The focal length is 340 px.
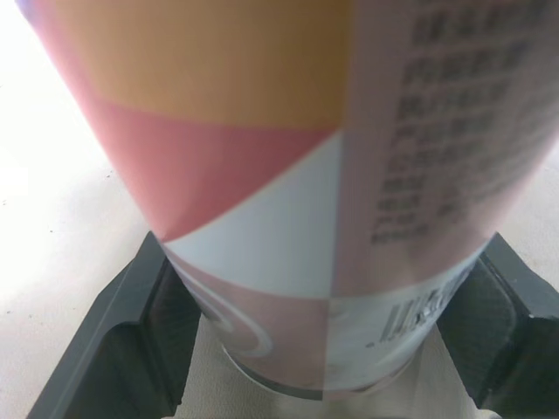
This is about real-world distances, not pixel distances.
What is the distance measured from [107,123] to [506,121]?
5.1 centimetres

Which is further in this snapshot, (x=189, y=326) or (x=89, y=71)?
(x=189, y=326)

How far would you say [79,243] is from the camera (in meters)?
0.116

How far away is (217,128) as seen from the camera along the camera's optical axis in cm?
3.9

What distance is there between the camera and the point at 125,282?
0.062 meters

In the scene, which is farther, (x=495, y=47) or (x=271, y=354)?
(x=271, y=354)

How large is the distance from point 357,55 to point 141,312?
0.167 ft

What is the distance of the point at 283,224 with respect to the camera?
0.047 m

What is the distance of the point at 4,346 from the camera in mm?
92

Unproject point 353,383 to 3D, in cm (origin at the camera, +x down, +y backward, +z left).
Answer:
(3.4, -6.7, -1.4)

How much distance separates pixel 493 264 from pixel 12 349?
0.388 feet

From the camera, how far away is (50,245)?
0.116 meters

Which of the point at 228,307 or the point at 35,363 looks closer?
the point at 228,307

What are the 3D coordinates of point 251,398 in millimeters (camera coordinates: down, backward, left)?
(42, -75, 6)

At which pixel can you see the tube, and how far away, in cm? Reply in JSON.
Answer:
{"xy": [288, 174], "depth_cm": 4.2}

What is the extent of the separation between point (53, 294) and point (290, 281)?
0.086m

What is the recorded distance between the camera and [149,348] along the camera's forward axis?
59mm

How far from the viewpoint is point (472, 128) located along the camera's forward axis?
40 mm
